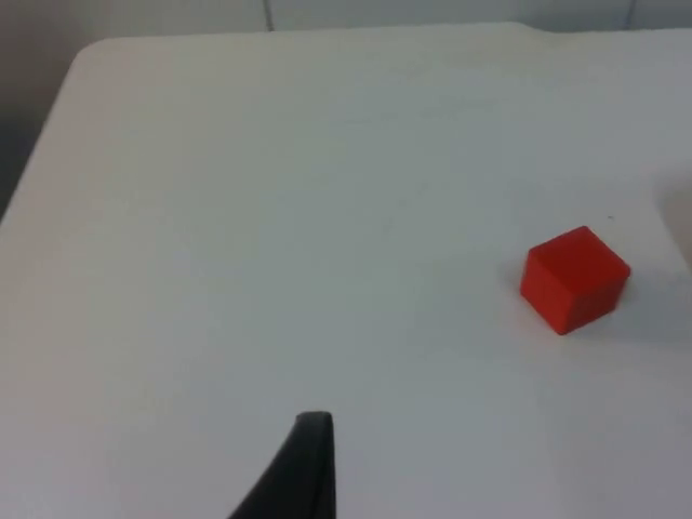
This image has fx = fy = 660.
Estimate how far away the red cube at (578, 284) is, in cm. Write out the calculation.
Real span ≈ 7.0 cm
Endpoints: (539, 245), (606, 313)
Span in pixels = √((606 − 539)² + (313 − 245)²) = 95 px
Depth = focal length × real span ÷ span in pixels = 660 × 7.0 ÷ 95 = 48.6 cm
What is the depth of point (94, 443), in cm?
42.8
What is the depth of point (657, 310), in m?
0.48
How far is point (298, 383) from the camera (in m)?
0.45
